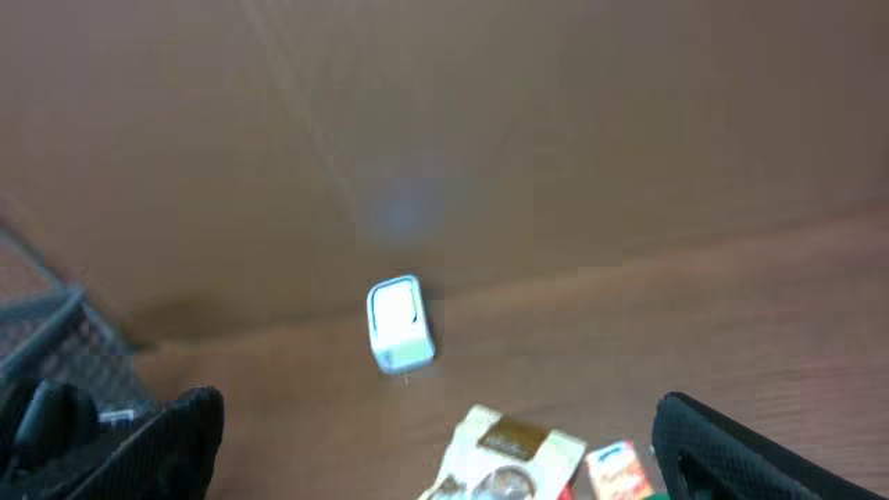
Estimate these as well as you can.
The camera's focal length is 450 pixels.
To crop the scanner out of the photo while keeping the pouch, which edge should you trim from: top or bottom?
top

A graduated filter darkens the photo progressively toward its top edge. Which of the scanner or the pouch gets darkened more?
the scanner

